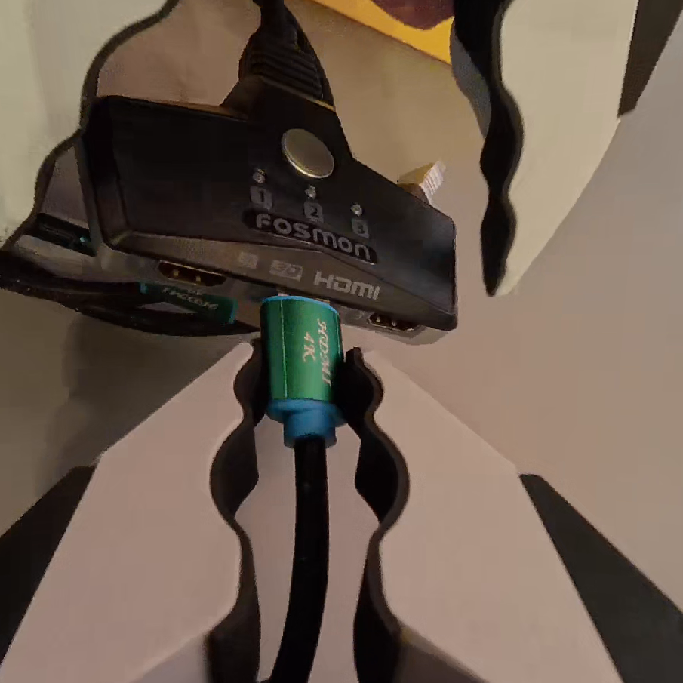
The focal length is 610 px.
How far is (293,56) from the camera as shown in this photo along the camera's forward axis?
0.552ft

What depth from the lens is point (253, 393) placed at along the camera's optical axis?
4.84 inches

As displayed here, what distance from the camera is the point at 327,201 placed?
14.5 centimetres

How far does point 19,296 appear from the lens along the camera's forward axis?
0.178 m

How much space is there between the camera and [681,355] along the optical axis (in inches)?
12.64

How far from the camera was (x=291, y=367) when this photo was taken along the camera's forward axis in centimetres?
12.6

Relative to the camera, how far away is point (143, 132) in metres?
0.126

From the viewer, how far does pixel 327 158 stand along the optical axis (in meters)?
0.152

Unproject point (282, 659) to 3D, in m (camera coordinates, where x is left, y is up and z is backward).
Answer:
(0.011, -0.057, -0.102)

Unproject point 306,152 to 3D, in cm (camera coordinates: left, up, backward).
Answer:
(0.9, 4.3, -14.8)

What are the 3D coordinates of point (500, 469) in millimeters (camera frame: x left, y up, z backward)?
(-24, -20, -95)

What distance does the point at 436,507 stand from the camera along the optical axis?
0.086 meters
